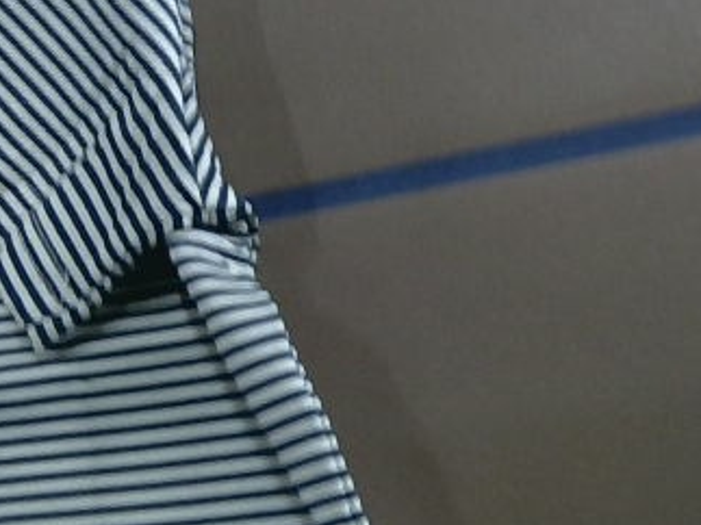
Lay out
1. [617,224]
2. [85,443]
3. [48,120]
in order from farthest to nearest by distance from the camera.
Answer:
1. [48,120]
2. [85,443]
3. [617,224]

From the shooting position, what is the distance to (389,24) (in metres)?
0.33

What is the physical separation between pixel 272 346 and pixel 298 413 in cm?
2.2

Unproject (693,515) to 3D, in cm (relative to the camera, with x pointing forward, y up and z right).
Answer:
(27.5, -7.1, 9.6)

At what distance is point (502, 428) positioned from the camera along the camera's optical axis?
0.962 ft

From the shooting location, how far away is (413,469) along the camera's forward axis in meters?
0.30

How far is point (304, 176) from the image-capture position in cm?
32.8

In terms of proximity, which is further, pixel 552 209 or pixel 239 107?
pixel 239 107

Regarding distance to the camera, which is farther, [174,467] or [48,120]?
[48,120]

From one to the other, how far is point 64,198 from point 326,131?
8.9cm

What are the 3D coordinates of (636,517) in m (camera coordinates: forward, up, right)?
(0.278, -0.072, 0.081)

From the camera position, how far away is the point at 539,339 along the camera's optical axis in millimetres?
297

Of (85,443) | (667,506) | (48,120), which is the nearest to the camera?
(667,506)

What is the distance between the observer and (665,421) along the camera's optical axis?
282 millimetres

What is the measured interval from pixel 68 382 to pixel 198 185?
77 millimetres

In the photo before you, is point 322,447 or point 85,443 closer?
point 322,447

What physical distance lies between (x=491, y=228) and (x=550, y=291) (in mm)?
27

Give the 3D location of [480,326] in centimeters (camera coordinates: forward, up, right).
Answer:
(30.2, -1.9, 3.9)

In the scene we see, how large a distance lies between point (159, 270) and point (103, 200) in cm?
3.0

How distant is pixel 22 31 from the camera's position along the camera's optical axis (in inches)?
14.03

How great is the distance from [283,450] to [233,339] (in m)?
0.04

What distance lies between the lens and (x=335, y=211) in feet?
1.06

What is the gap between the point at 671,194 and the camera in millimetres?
297
